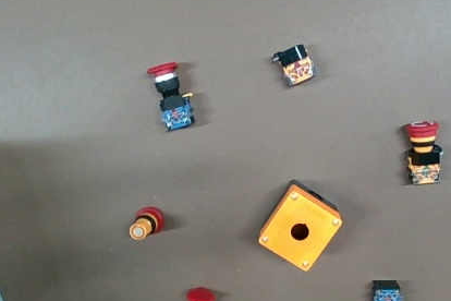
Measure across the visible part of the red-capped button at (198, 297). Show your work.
Physical size ≈ 3.8 cm
Endpoints: (186, 297), (215, 297)
Size in the image = 215 − 186 = 29 px
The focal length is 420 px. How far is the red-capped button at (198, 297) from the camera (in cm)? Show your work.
Distance = focal length × physical size ÷ size in the image = 420 × 3.8 ÷ 29 = 55.0 cm
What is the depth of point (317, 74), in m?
0.520
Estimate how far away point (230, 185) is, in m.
0.556
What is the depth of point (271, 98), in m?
0.529
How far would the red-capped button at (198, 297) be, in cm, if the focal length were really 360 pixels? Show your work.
Distance = focal length × physical size ÷ size in the image = 360 × 3.8 ÷ 29 = 47.2 cm
